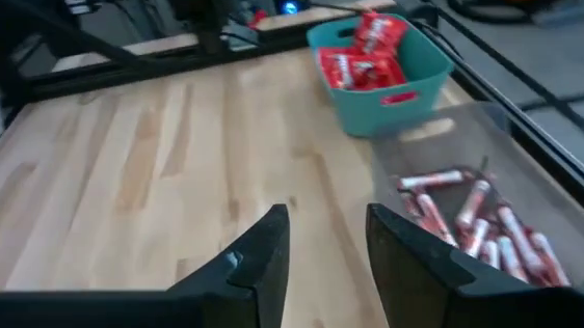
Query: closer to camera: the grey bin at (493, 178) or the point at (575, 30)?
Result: the grey bin at (493, 178)
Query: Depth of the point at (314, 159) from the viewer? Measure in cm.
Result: about 42.1 cm
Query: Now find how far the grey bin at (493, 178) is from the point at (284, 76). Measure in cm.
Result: about 36.2 cm
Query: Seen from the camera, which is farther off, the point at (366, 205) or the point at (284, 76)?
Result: the point at (284, 76)
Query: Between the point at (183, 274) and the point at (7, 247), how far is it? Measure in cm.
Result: about 22.2 cm
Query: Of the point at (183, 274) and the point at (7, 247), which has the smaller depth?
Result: the point at (183, 274)
